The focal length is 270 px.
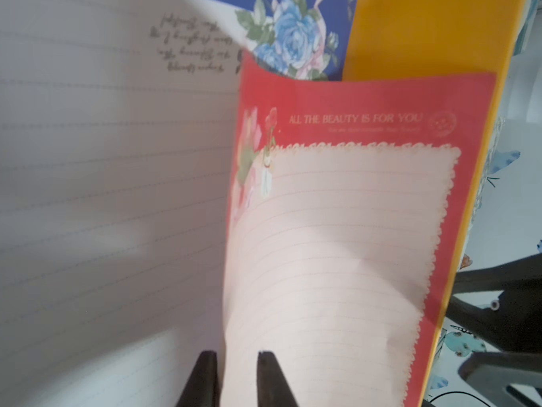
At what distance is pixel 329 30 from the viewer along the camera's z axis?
4.87 inches

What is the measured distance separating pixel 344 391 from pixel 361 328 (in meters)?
0.036

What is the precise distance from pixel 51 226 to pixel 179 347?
0.226 feet

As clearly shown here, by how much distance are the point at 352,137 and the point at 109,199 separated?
94 mm

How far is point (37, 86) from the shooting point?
0.055 metres

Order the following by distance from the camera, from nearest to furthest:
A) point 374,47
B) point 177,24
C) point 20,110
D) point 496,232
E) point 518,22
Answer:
point 20,110, point 177,24, point 518,22, point 374,47, point 496,232

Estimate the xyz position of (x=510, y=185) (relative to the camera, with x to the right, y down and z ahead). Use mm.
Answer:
(551, -38, 708)

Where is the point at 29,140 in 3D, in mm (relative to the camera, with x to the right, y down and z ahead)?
(-57, -14, 56)

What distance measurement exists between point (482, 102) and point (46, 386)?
173mm

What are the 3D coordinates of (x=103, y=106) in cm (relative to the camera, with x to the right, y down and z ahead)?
(-4.4, -2.4, 6.5)

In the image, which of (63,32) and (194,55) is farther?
(194,55)

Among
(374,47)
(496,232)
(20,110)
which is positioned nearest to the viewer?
(20,110)

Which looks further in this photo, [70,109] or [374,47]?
[374,47]

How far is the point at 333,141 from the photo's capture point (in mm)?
116

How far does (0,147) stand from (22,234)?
2.0 cm

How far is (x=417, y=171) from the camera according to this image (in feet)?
0.389

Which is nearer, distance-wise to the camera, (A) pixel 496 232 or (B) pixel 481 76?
(B) pixel 481 76

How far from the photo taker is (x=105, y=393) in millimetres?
85

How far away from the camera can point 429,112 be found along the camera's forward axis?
0.113m

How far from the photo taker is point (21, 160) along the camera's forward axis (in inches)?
2.18

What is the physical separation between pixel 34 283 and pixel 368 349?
0.474 ft

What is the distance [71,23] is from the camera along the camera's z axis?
0.187 ft

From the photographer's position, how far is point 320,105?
0.366 feet
